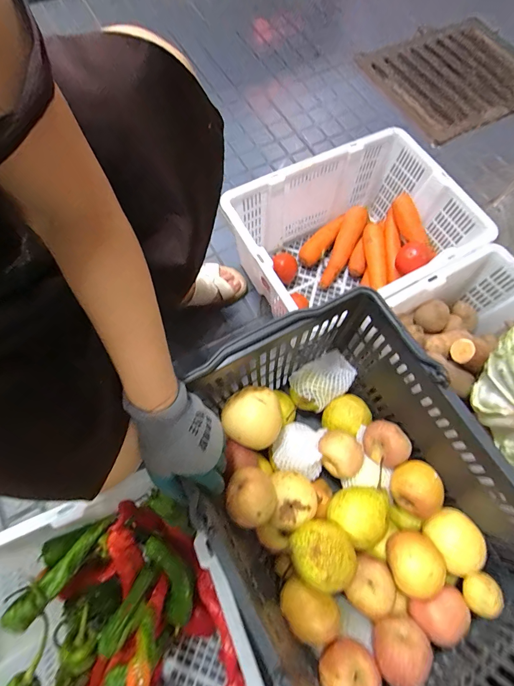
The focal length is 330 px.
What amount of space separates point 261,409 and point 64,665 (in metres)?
0.401

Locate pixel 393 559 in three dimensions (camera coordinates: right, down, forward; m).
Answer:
(0.172, 0.274, 0.413)

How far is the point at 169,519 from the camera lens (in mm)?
468

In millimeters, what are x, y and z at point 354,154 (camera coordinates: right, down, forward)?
(184, -354, 613)

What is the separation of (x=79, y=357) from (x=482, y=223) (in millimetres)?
627

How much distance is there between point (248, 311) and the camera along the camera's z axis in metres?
0.683

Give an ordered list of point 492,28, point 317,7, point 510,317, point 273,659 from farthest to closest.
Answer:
point 317,7 → point 492,28 → point 510,317 → point 273,659

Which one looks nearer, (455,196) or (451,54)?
(455,196)

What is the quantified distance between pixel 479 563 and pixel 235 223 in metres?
0.583

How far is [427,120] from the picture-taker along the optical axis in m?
0.884

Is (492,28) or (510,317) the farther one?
(492,28)

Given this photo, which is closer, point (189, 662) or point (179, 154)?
point (179, 154)

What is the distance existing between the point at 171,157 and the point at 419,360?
34.8 cm

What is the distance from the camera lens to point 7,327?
12.60 inches

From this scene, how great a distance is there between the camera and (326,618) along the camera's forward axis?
1.278 feet

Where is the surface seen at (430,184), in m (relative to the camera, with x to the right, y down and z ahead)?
(0.320, -0.292, 0.600)

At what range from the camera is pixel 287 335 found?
1.351ft

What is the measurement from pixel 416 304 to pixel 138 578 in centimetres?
59.2

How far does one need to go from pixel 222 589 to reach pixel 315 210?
0.671 m

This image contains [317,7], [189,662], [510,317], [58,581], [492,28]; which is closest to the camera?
[58,581]

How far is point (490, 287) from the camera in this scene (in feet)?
1.813

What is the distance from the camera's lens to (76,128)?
224 millimetres

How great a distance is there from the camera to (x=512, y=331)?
0.384m
